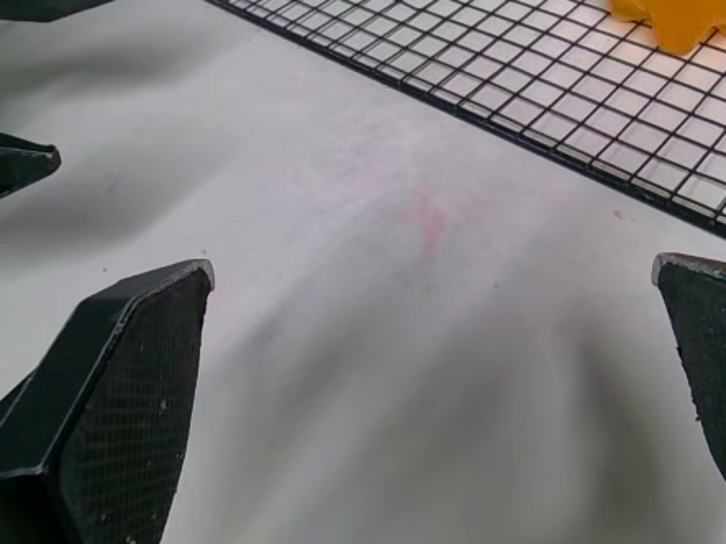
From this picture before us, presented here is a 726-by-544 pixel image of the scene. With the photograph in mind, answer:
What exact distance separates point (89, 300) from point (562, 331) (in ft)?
0.376

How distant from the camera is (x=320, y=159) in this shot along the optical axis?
0.685 feet

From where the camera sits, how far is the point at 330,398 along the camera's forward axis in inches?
6.13

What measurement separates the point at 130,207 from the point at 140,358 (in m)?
0.142

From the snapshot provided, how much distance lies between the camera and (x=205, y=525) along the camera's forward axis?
0.140 meters

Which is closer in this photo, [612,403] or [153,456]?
[153,456]

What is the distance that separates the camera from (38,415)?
6.2 centimetres

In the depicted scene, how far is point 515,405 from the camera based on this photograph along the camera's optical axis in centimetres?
14.8

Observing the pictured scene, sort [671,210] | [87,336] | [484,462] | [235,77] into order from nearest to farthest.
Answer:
[87,336], [484,462], [671,210], [235,77]

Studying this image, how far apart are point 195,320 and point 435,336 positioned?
0.079 meters

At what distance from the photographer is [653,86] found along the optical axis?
0.682ft

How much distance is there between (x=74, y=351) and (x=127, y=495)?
0.017 m

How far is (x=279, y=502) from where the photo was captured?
0.464 feet

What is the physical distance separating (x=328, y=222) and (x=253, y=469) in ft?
0.247

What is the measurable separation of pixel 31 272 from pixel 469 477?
139 mm

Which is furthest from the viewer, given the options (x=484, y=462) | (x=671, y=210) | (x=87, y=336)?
(x=671, y=210)

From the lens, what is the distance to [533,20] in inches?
9.45

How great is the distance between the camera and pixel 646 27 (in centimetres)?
22.7

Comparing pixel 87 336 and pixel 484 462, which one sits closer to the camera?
pixel 87 336

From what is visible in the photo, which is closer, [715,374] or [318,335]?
[715,374]

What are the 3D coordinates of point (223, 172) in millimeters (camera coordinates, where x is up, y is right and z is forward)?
(32, -45, 211)

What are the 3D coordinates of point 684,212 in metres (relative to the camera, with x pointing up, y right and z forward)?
(0.016, 0.088, 0.175)

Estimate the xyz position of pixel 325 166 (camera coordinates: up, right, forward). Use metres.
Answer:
(0.034, -0.012, 0.206)
